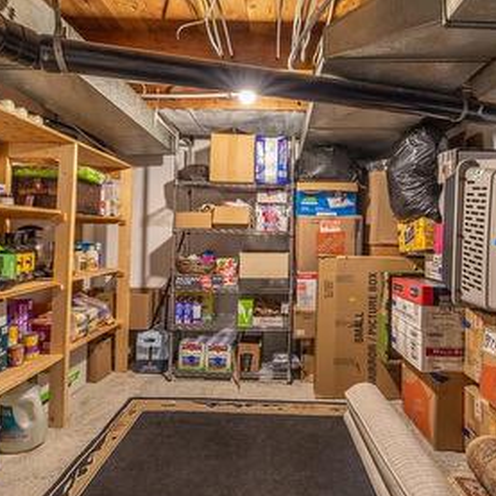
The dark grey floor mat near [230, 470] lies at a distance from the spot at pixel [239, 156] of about 2.30 meters.
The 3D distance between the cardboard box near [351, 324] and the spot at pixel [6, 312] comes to 2.25 meters.
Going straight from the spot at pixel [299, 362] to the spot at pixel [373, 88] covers 2.47 meters.
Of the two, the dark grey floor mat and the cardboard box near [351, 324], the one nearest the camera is the dark grey floor mat.
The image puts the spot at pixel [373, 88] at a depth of 2.26 meters.
